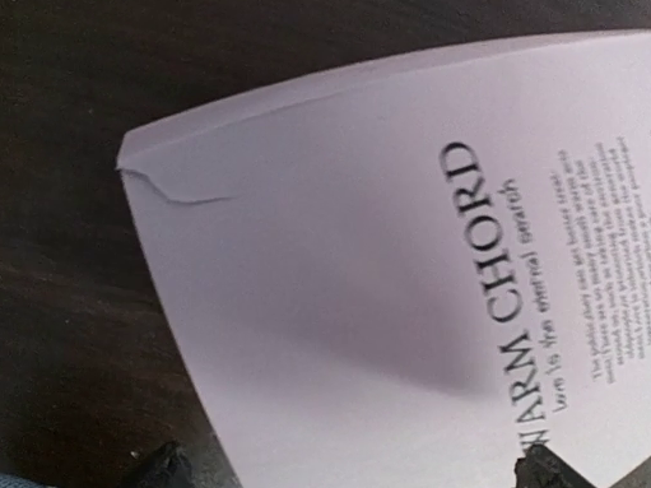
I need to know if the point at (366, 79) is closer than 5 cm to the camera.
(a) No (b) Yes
a
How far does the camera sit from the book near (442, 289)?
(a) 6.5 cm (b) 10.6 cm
b
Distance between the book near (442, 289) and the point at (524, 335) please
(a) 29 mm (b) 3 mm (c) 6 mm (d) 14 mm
a
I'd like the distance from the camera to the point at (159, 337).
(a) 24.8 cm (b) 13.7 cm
b
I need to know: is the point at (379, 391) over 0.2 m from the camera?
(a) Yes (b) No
b
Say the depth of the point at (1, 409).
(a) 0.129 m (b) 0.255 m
a
